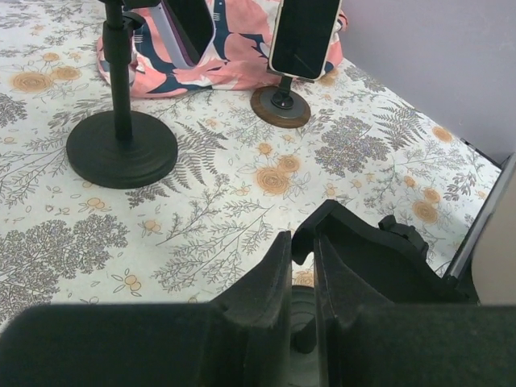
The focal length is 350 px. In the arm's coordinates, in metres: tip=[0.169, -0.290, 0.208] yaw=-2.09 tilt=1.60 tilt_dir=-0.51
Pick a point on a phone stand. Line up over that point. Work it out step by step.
Phone stand: pixel (281, 108)
Where the gripper would land: (305, 240)
Gap right in the image ≈ 0.016 m (as if seen from straight overhead; perspective puts the point's pixel left of the landing spot)
Gap up in the image ≈ 0.359 m
Image right, in the arm's axes = (cos(yaw), sin(yaw)) = (cos(-2.09), sin(-2.09)) = (-0.496, -0.868)
Image up, in the arm's axes = (-sin(yaw), cos(yaw)) = (0.868, -0.496)
Move = gap right × image right + gap up × image up = 0.016 × (-0.496, -0.868) + 0.359 × (0.868, -0.496) = (0.304, -0.192) m
Target = tip + move = (0.169, -0.290) + (0.304, -0.192) = (0.473, -0.482) m
Distance to move = √(0.304² + (-0.192)²) = 0.360 m
Already lined up (within 0.02 m)? 0.360 ≥ 0.02, so no
